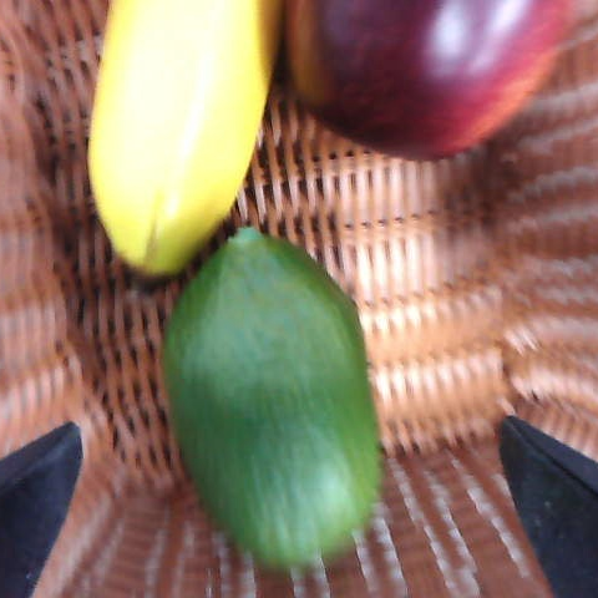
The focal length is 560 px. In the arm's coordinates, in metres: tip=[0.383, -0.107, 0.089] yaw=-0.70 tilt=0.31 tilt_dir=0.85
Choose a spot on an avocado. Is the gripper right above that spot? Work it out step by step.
Avocado: pixel (265, 360)
Where the gripper would land: (297, 430)
Offset right in the image ≈ -0.006 m
Offset up in the image ≈ 0.015 m
Image right, in the arm's axes = (cos(yaw), sin(yaw)) = (cos(-0.70), sin(-0.70)) = (0.765, -0.644)
Image up, in the arm's axes = (-sin(yaw), cos(yaw)) = (0.644, 0.765)
Move = offset right × image right + offset up × image up = -0.006 × (0.765, -0.644) + 0.015 × (0.644, 0.765) = (0.005, 0.015) m
Target = tip + move = (0.383, -0.107) + (0.005, 0.015) = (0.388, -0.092) m
Length of the move = √(0.005² + 0.015²) = 0.016 m
Lined up (within 0.02 m)? 0.016 < 0.02, so yes
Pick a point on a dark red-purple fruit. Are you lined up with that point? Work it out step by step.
Dark red-purple fruit: pixel (412, 77)
Where the gripper would land: (297, 430)
Offset right in the image ≈ 0.025 m
Offset up in the image ≈ 0.076 m
Image right, in the arm's axes = (cos(yaw), sin(yaw)) = (cos(-0.70), sin(-0.70)) = (0.765, -0.644)
Image up, in the arm's axes = (-sin(yaw), cos(yaw)) = (0.644, 0.765)
Move = offset right × image right + offset up × image up = 0.025 × (0.765, -0.644) + 0.076 × (0.644, 0.765) = (0.068, 0.042) m
Target = tip + move = (0.383, -0.107) + (0.068, 0.042) = (0.451, -0.065) m
Length of the move = √(0.068² + 0.042²) = 0.080 m
Lined up (within 0.02 m)? 0.080 ≥ 0.02, so no
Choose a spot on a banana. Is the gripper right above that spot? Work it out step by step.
Banana: pixel (186, 69)
Where the gripper would land: (297, 430)
Offset right in the image ≈ -0.026 m
Offset up in the image ≈ 0.083 m
Image right, in the arm's axes = (cos(yaw), sin(yaw)) = (cos(-0.70), sin(-0.70)) = (0.765, -0.644)
Image up, in the arm's axes = (-sin(yaw), cos(yaw)) = (0.644, 0.765)
Move = offset right × image right + offset up × image up = -0.026 × (0.765, -0.644) + 0.083 × (0.644, 0.765) = (0.034, 0.080) m
Target = tip + move = (0.383, -0.107) + (0.034, 0.080) = (0.417, -0.027) m
Length of the move = √(0.034² + 0.080²) = 0.087 m
Lined up (within 0.02 m)? 0.087 ≥ 0.02, so no
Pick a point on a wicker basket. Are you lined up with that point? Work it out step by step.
Wicker basket: pixel (510, 268)
Where the gripper would land: (297, 430)
Offset right in the image ≈ 0.065 m
Offset up in the image ≈ 0.036 m
Image right, in the arm's axes = (cos(yaw), sin(yaw)) = (cos(-0.70), sin(-0.70)) = (0.765, -0.644)
Image up, in the arm's axes = (-sin(yaw), cos(yaw)) = (0.644, 0.765)
Move = offset right × image right + offset up × image up = 0.065 × (0.765, -0.644) + 0.036 × (0.644, 0.765) = (0.073, -0.014) m
Target = tip + move = (0.383, -0.107) + (0.073, -0.014) = (0.456, -0.121) m
Length of the move = √(0.073² + (-0.014)²) = 0.074 m
Lined up (within 0.02 m)? 0.074 ≥ 0.02, so no
